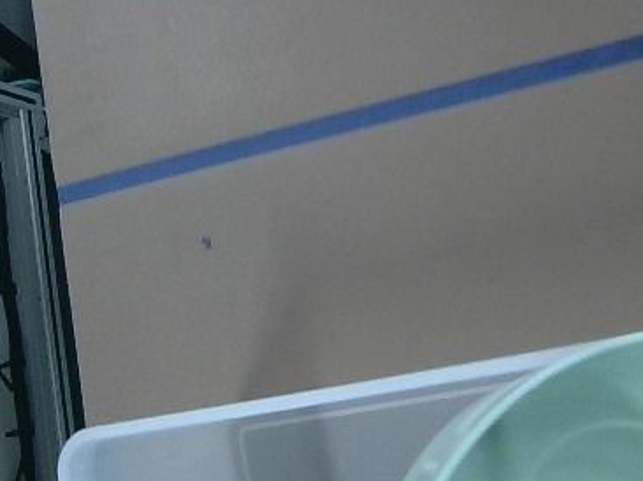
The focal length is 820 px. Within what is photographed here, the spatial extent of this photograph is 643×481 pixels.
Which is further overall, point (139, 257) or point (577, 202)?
point (139, 257)

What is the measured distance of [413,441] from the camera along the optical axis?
332 millimetres

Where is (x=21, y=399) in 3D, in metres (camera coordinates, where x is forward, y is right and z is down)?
(1.267, -0.460, 0.244)

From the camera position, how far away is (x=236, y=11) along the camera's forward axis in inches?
14.75

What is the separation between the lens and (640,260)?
1.013ft

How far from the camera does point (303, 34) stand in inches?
14.27

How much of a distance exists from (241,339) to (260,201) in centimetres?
6.2

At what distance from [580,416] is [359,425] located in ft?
0.435

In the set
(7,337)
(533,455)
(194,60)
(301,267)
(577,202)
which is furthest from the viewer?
(7,337)

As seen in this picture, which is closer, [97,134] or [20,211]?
[97,134]

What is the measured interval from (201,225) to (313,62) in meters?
0.090

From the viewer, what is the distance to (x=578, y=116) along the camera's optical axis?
31.9cm

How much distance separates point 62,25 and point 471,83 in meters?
0.211

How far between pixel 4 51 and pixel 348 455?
1244 mm

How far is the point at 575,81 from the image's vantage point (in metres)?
0.320

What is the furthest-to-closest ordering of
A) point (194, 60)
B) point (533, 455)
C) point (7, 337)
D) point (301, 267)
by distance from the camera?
point (7, 337), point (194, 60), point (301, 267), point (533, 455)

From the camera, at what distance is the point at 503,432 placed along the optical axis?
0.223 meters

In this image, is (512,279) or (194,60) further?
(194,60)

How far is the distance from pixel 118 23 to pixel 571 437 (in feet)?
0.947

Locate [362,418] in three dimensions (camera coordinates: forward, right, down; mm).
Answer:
(341, 17, 74)

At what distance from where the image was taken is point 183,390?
373mm

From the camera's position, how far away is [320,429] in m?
0.347

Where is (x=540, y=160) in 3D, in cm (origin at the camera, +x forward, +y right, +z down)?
(32.3, 8.7, -3.2)
